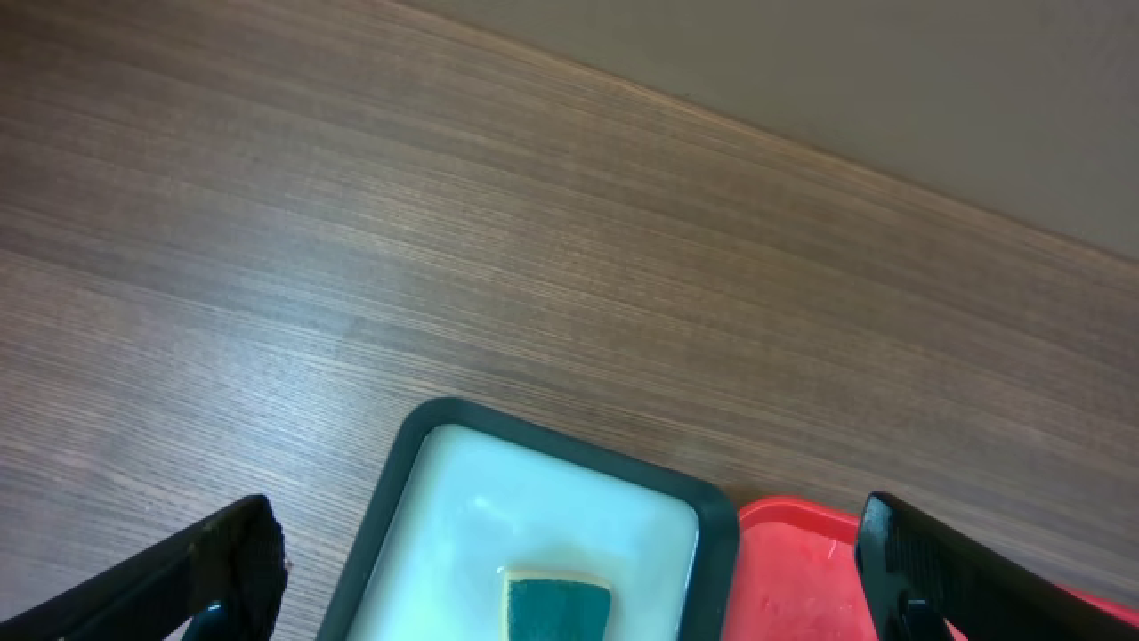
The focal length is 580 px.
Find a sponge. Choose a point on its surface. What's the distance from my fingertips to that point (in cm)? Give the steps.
Where the fingertips would meet: pixel (565, 526), depth ≈ 9.5 cm
Sponge: pixel (556, 604), depth ≈ 28.8 cm
Forward = object depth − fingertip depth = 28.8 − 9.5 = 19.3 cm
Right of the fingertips ≈ -0.7 cm
Down from the fingertips ≈ 10.8 cm
Straight-line distance = √(forward² + right² + down²) = √(19.3² + (-0.7)² + 10.8²) = 22.1 cm
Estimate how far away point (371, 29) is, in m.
0.430
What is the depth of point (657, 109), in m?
0.440
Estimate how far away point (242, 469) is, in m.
0.320
